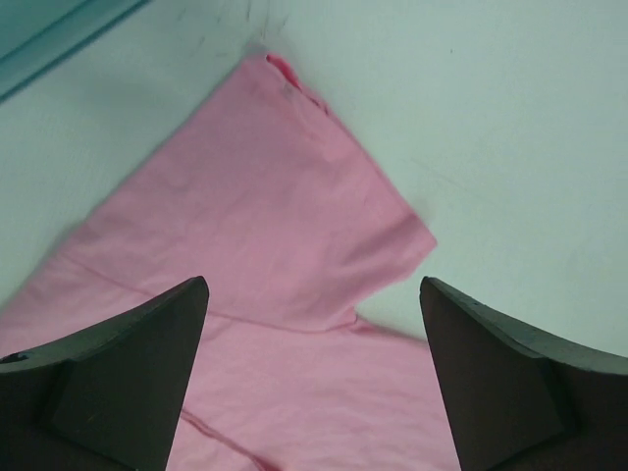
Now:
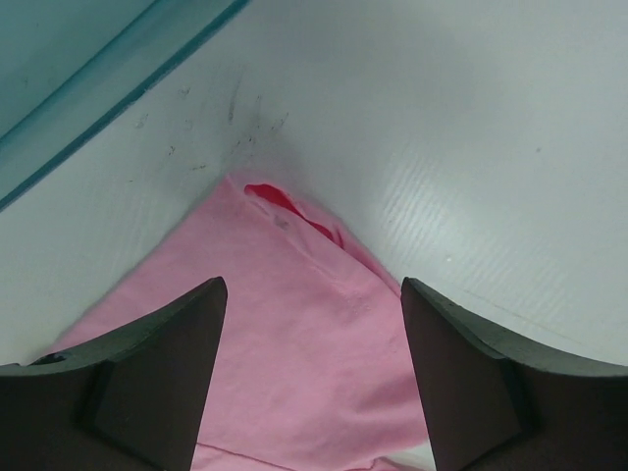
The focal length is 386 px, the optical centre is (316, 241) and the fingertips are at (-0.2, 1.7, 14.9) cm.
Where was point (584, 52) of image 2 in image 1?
out of view
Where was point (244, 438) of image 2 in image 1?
[251, 303]
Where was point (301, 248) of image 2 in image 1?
[301, 115]
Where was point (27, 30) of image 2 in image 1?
out of view
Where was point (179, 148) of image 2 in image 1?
[208, 38]
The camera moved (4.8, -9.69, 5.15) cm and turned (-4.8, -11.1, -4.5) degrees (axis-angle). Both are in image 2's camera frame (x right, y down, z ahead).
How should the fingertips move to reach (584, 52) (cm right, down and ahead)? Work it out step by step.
In image 1: out of view, so can't triangulate
Depth by eye ≈ 14.7 cm
Right of the camera = (x − centre x) × depth / focal length = (584 − 316) × 14.7 / 386 = 10.2 cm
Down from the camera = (y − centre y) × depth / focal length = (52 − 241) × 14.7 / 386 = -7.2 cm
From the fingertips = (right, down, depth) − fingertips = (10.2, -7.2, 14.7) − (-0.2, 1.7, 14.9) = (10.4, -8.9, -0.2) cm
Between the fingers? no
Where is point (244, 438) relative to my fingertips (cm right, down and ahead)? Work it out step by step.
In image 1: (251, 303)
Lens distortion: small
With the camera's turn undone = (251, 303) rotated by (4.8, 11.1, 4.5) degrees = (323, 267)
Disparity in y = 267 − 438 = -171 px
Pixels from centre = 267 − 241 = 26 px
Depth = (focal length × move down − pixels from centre × move ahead) / disparity = (386 × (-9.69) − 26 × 5.15) / (-171) = (-3740.34 − 133.9) / (-171) = -3874.24 / (-171) = 22.7 cm
Right of the camera = (x − centre x) × depth / focal length = (244 − 316) × 22.7 / 386 = -4.2 cm
Down from the camera = (y − centre y) × depth / focal length = (438 − 241) × 22.7 / 386 = 11.6 cm
From the fingertips = (right, down, depth) − fingertips = (-4.2, 11.6, 22.7) − (-0.2, 1.7, 14.9) = (-4.0, 9.9, 7.8) cm
Between the fingers? no
